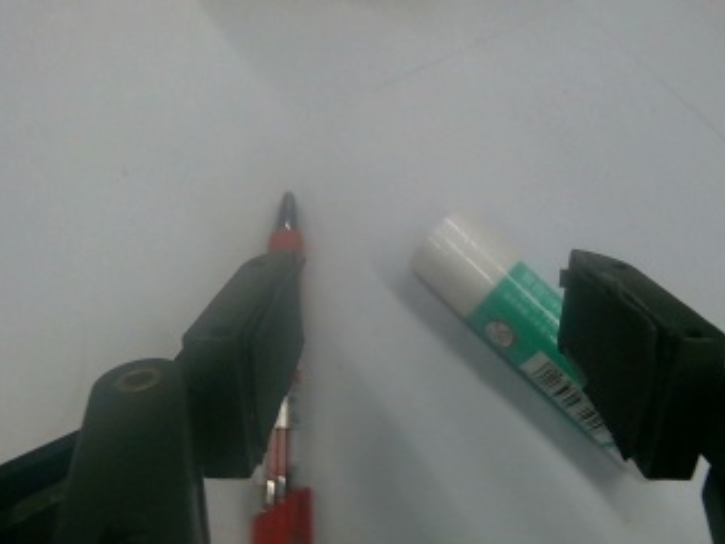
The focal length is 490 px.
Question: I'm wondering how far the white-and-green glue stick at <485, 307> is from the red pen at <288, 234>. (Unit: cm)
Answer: 6.6 cm

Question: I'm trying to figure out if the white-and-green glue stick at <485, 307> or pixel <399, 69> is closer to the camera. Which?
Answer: the white-and-green glue stick at <485, 307>

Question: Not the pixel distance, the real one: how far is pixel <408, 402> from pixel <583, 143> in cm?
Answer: 14.0 cm

